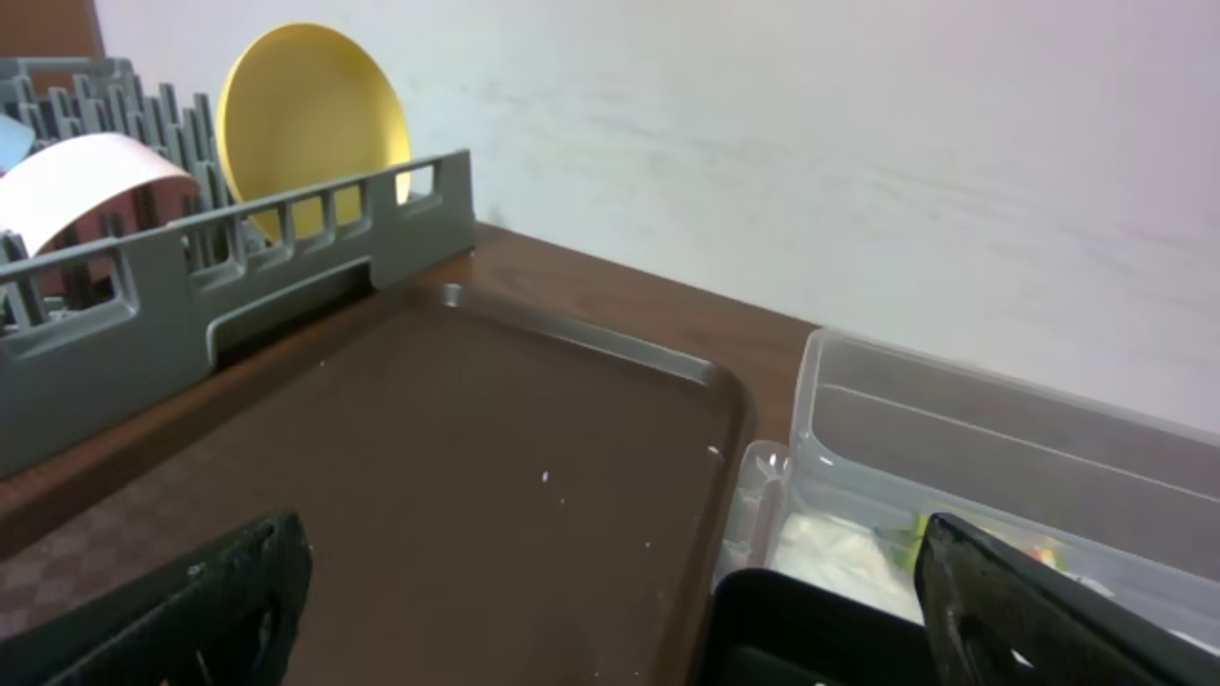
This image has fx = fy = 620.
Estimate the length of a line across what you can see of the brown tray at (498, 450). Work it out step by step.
Physical span ≈ 32.6 cm
Opposite edges: (128, 484), (731, 484)
Apparent span = 731 - 128 = 603 px
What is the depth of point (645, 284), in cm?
63.3
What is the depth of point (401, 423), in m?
0.38
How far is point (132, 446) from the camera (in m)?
0.33
